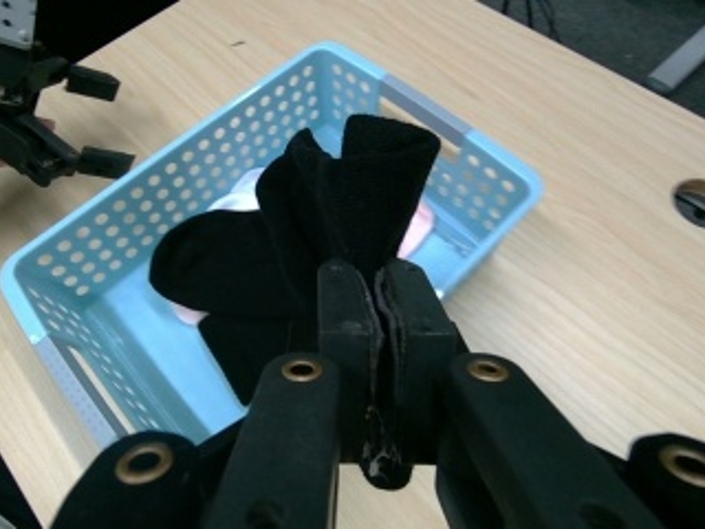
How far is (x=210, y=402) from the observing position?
1.087 feet

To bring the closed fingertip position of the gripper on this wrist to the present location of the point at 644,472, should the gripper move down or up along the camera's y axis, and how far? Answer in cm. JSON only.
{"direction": "down", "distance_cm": 1.8}

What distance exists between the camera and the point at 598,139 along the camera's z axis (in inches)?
17.05

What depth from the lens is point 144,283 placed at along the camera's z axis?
372 millimetres

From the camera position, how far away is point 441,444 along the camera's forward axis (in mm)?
78

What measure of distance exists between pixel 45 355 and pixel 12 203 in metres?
0.226

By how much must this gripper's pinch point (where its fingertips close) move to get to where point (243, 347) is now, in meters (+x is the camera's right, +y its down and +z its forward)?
(-0.079, 0.051, 0.219)

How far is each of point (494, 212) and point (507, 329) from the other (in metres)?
0.085

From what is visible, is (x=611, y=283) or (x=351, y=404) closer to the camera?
(x=351, y=404)

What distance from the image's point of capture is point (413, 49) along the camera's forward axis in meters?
0.491

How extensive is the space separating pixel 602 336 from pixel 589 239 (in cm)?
8.0

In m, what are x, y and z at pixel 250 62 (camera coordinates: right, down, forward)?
(-0.106, -0.209, 0.489)

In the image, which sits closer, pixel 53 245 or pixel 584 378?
pixel 53 245

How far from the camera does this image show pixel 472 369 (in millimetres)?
73

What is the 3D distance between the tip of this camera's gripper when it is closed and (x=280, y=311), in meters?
0.228

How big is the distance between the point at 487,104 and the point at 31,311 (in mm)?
407

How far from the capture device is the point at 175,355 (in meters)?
0.346

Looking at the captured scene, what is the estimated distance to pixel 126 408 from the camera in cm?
28.4

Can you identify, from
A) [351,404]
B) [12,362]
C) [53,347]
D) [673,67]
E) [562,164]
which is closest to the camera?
[351,404]

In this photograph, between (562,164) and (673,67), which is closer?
(562,164)

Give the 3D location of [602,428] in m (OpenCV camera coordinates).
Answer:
(0.164, 0.108, 0.323)

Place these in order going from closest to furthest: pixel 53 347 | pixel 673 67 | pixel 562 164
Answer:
pixel 53 347, pixel 562 164, pixel 673 67

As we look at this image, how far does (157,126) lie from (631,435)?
463 millimetres

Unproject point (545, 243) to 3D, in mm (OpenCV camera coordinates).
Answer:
(151, -17, 386)

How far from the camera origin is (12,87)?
1.030 feet

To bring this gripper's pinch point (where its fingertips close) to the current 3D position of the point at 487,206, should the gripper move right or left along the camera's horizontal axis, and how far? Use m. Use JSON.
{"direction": "right", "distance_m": 0.095}

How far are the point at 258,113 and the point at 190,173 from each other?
0.071 meters
